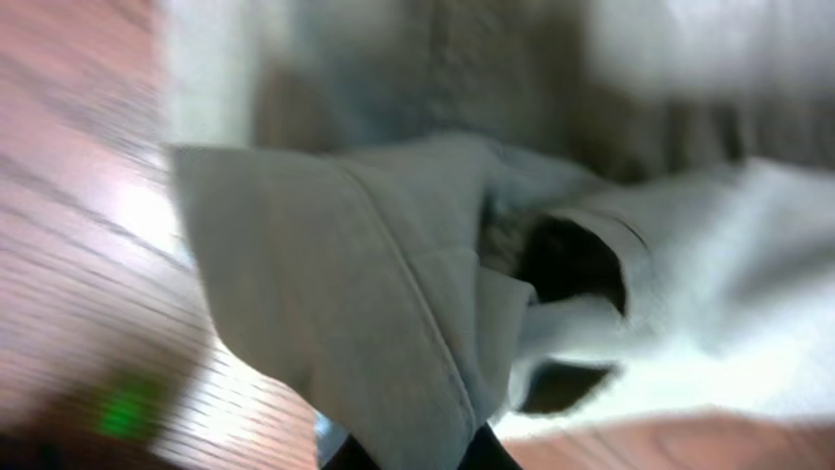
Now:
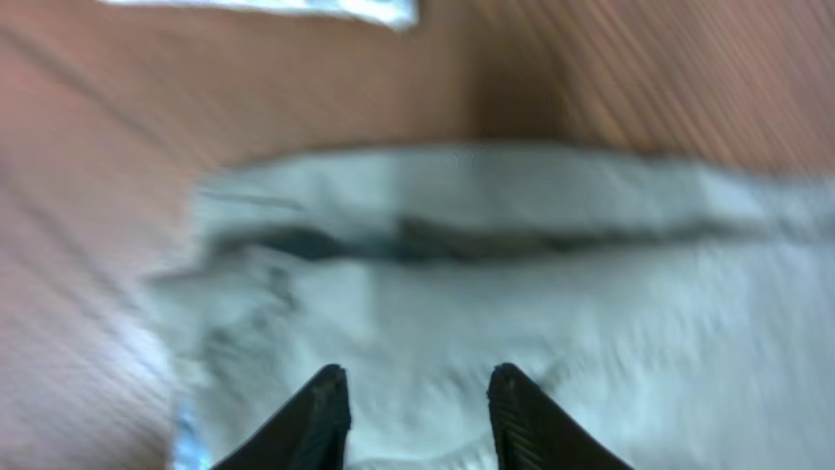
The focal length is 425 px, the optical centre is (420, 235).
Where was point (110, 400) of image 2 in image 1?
[53, 293]
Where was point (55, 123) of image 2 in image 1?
out of view
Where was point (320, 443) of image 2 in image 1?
on the gripper
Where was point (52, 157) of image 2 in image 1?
out of view
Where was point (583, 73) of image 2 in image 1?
out of view
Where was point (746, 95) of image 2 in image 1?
out of view
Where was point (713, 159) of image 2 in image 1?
out of view
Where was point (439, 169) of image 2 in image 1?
out of view
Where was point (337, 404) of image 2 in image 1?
on the gripper
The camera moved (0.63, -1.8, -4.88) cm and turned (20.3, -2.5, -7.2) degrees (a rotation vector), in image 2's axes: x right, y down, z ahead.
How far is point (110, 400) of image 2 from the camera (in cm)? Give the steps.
In image 1: (53, 293)
Lens distortion: small
With the camera's turn undone = (53, 293) rotated by (-20.3, 2.5, 7.2) degrees = (37, 404)
Shift in x = 37 - 110 = -73 px
Pixels from centre = 37 - 420 = -383 px
Depth = (focal length · move right - pixels from centre · move ahead) / shift = (425 · 0.63 - (-383) · (-4.88)) / (-73) = (267.75 - 1869.04) / (-73) = -1601.29 / (-73) = 21.9 cm
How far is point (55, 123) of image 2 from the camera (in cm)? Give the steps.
In image 1: out of view, so can't triangulate
Estimated depth ≈ 20.8 cm
